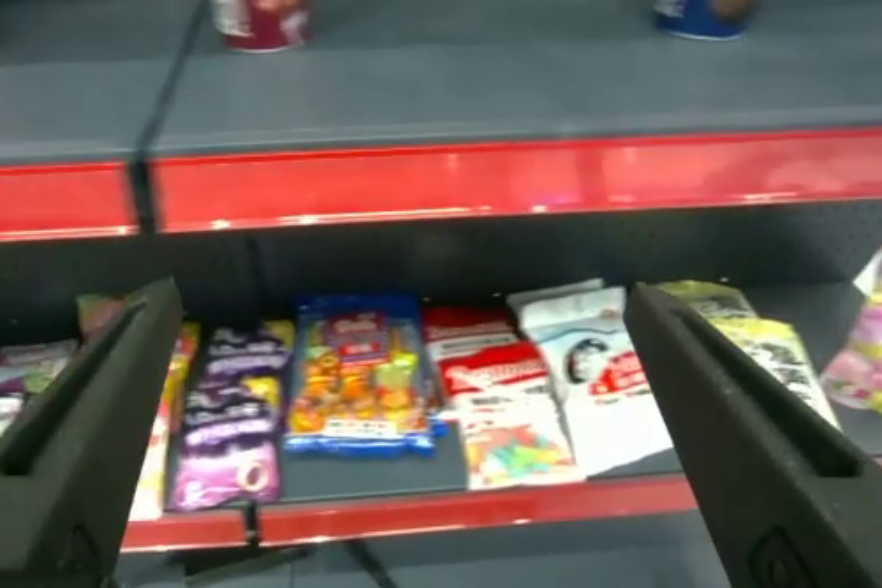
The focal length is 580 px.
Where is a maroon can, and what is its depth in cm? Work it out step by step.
Pixel: (268, 29)
Opposite edges: (217, 25), (308, 25)
Apparent size = 308 − 217 = 91 px
Physical size ≈ 6.6 cm
Depth = focal length × physical size ÷ apparent size = 580 × 6.6 ÷ 91 = 42.1 cm
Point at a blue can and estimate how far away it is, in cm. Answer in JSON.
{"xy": [722, 27], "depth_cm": 41.1}
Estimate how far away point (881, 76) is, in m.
0.357
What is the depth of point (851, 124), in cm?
31.9
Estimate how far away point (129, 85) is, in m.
0.371
